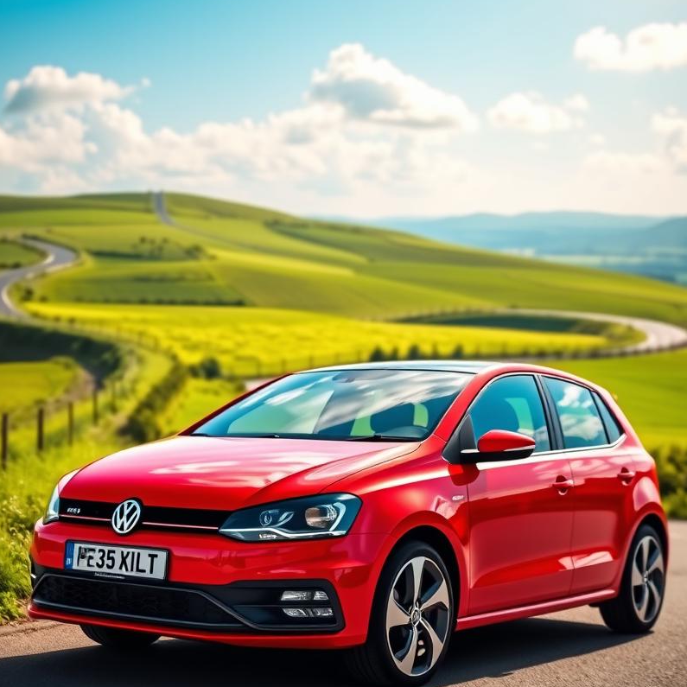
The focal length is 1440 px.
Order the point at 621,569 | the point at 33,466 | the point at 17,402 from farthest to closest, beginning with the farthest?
the point at 17,402 → the point at 33,466 → the point at 621,569

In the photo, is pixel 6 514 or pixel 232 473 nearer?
pixel 232 473

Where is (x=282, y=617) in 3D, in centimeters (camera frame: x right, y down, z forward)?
(-28, 124, 655)

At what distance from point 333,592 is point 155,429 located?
39101 mm

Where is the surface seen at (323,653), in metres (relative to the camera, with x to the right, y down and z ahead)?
(-0.11, 1.71, 7.94)

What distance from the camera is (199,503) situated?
6.63 meters

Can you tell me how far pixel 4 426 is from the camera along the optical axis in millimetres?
20058

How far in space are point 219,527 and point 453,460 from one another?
154 cm

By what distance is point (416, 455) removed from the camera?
730 centimetres

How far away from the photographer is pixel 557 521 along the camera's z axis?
8.44m

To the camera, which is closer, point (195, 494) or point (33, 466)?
point (195, 494)

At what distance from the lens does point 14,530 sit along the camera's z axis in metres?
9.95

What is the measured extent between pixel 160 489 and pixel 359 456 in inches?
39.8

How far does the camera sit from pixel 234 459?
7148 millimetres

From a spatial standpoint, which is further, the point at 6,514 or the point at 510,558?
the point at 6,514

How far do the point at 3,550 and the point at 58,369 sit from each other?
51280 mm

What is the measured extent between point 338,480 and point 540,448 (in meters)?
2.16

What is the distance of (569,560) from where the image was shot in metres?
8.60

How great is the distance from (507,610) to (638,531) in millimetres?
1977

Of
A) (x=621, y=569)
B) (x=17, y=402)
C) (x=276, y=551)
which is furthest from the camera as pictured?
(x=17, y=402)

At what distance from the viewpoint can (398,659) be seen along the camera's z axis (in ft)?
23.0

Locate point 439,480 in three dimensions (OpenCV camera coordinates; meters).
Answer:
(0.49, 0.69, 7.32)

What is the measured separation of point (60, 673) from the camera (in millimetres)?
7114
